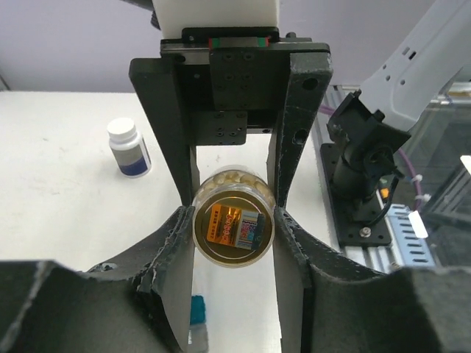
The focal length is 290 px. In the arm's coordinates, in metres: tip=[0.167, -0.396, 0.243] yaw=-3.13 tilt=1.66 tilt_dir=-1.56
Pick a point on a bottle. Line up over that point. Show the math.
Bottle: pixel (234, 201)
Spot straight below the gripper: (236, 214)
Offset right in the image ≈ -0.001 m
Offset up in the image ≈ -0.005 m, after correcting for the viewing angle (in raw pixels, the point is above the landing spot)
Image right, in the arm's axes = (cos(yaw), sin(yaw)) = (cos(-3.13), sin(-3.13)) = (-1.000, -0.012)
Image up, in the arm's axes = (-sin(yaw), cos(yaw)) = (0.012, -1.000)
Move = offset right × image right + offset up × image up = -0.001 × (-1.000, -0.012) + (-0.005) × (0.012, -1.000) = (0.001, 0.005) m
New position = tip + move = (0.167, -0.396) + (0.001, 0.005) = (0.168, -0.391) m
Length of the move = √(0.001² + 0.005²) = 0.005 m
Lined up to begin with (within 0.02 m)? 0.005 < 0.02, so yes
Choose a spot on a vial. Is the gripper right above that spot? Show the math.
Vial: pixel (128, 147)
Spot straight below the gripper: (236, 214)
Offset right in the image ≈ -0.161 m
Offset up in the image ≈ 0.235 m
Image right, in the arm's axes = (cos(yaw), sin(yaw)) = (cos(-3.13), sin(-3.13)) = (-1.000, -0.012)
Image up, in the arm's axes = (-sin(yaw), cos(yaw)) = (0.012, -1.000)
Move = offset right × image right + offset up × image up = -0.161 × (-1.000, -0.012) + 0.235 × (0.012, -1.000) = (0.164, -0.233) m
New position = tip + move = (0.167, -0.396) + (0.164, -0.233) = (0.331, -0.629) m
Length of the move = √(0.164² + (-0.233)²) = 0.285 m
Lined up (within 0.02 m)? 0.285 ≥ 0.02, so no
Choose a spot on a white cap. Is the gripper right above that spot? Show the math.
White cap: pixel (121, 129)
Spot straight below the gripper: (236, 214)
Offset right in the image ≈ -0.168 m
Offset up in the image ≈ 0.248 m
Image right, in the arm's axes = (cos(yaw), sin(yaw)) = (cos(-3.13), sin(-3.13)) = (-1.000, -0.012)
Image up, in the arm's axes = (-sin(yaw), cos(yaw)) = (0.012, -1.000)
Move = offset right × image right + offset up × image up = -0.168 × (-1.000, -0.012) + 0.248 × (0.012, -1.000) = (0.171, -0.246) m
New position = tip + move = (0.167, -0.396) + (0.171, -0.246) = (0.338, -0.642) m
Length of the move = √(0.171² + (-0.246)²) = 0.300 m
Lined up (within 0.02 m)? 0.300 ≥ 0.02, so no
